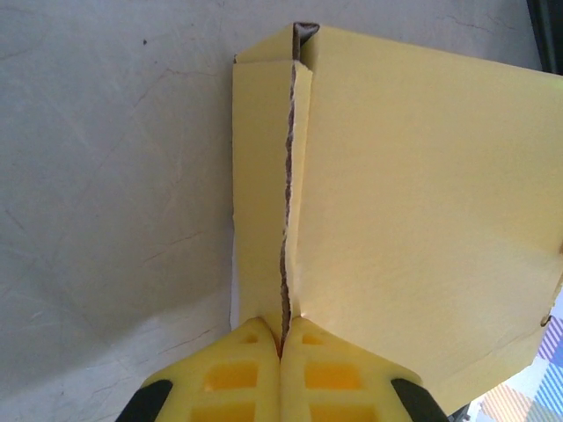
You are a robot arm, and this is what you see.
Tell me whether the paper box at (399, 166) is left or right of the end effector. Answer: Right.
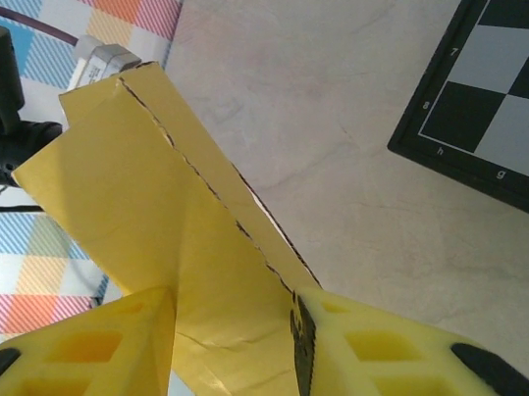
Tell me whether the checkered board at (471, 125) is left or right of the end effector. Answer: Right.
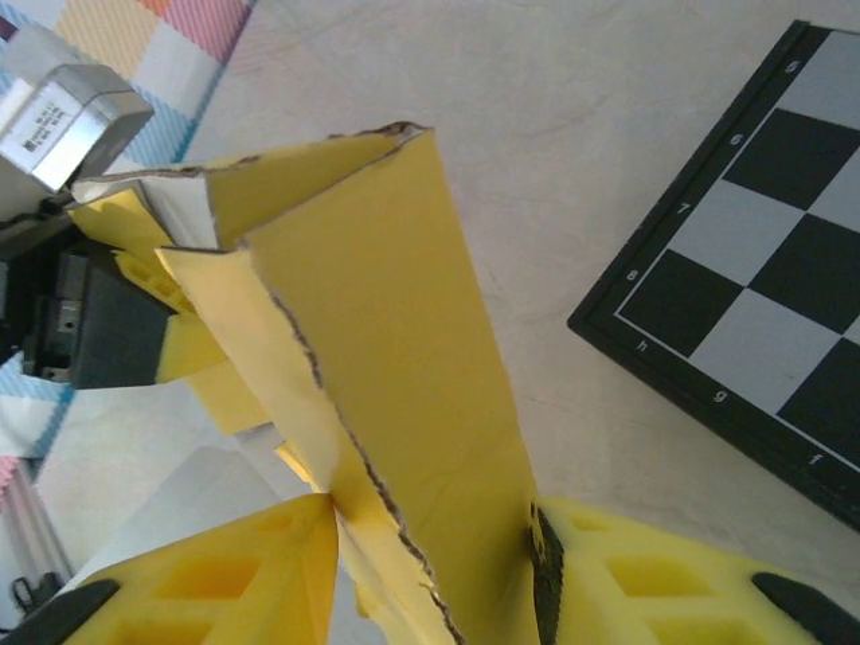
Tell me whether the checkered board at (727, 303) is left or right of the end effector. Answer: Right.
